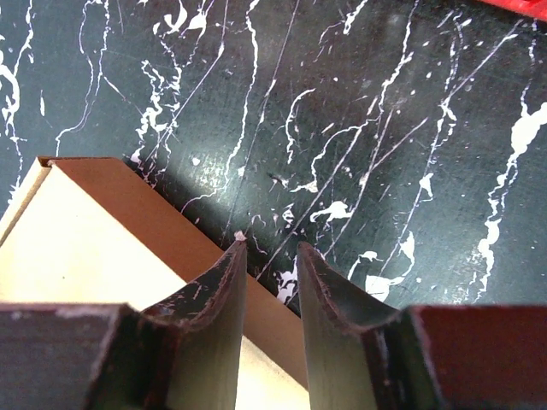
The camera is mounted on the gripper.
**Question:** Give me the depth of point <345, 96>. Give it in centimeters. Roughly is fine.
**Answer:** 17

**Question:** Report the depth value at point <165, 231>. Give it in centimeters. Roughly is fine.
**Answer:** 16

**Question:** distance from camera to point <326, 38>, in centimeters? Roughly is fine.
**Answer:** 17

**Question:** how far away is point <412, 149> from the camera in this shot
Give it in centimeters. Roughly is fine.
**Answer:** 17

**Question:** the depth at point <403, 161>, in centimeters? Roughly is fine.
**Answer:** 17

**Question:** what depth is point <297, 69> at
Give it in centimeters. Roughly is fine.
**Answer:** 17

